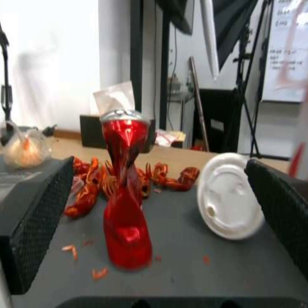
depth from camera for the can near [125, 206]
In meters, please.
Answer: Approximately 0.219 m.
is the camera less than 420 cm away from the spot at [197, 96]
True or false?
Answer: true
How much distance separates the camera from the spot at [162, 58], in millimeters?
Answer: Around 1179 mm.
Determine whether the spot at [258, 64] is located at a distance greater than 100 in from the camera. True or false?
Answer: false
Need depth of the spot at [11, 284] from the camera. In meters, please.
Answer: Close to 0.072 m.
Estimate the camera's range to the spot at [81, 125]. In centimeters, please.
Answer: Roughly 65.0 cm from the viewpoint.
